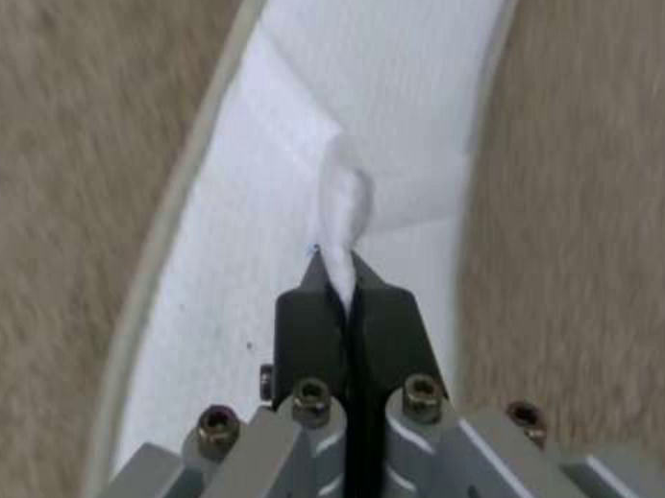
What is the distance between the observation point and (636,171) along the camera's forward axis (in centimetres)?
16.0

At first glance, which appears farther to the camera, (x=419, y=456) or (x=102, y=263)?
(x=102, y=263)

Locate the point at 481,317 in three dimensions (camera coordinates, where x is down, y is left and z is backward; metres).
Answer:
(0.018, -0.051, -0.165)

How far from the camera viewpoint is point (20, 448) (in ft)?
0.533

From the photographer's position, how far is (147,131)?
0.565ft

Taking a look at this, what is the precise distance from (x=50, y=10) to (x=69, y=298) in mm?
88

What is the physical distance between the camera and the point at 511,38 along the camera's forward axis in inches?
6.72

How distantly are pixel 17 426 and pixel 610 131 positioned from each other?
22.5 cm

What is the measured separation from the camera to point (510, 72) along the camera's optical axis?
16.9 cm

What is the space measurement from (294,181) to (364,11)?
0.179ft

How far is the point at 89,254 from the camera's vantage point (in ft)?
0.552

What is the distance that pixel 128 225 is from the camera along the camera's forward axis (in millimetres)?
169

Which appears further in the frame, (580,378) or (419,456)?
(580,378)

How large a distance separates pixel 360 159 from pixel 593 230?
0.260 ft

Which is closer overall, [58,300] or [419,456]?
[419,456]

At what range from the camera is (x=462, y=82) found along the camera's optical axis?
0.178 metres

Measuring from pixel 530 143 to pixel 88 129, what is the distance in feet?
0.530

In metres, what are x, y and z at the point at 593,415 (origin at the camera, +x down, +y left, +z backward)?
(0.040, -0.083, -0.153)

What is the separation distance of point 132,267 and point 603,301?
0.163m

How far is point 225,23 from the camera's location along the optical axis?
0.176 metres

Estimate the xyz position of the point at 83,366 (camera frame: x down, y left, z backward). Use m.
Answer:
(0.033, 0.093, -0.164)
